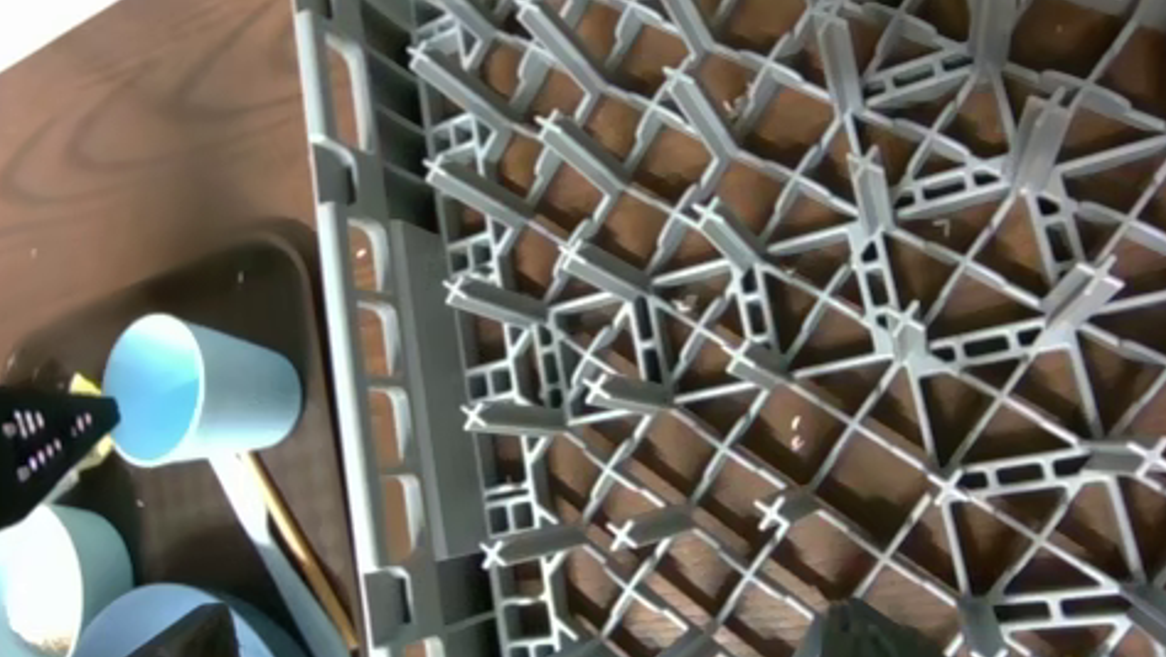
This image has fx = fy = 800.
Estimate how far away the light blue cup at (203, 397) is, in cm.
41.6
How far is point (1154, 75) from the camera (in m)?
0.291
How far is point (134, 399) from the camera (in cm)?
42.7
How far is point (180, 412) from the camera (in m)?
0.438
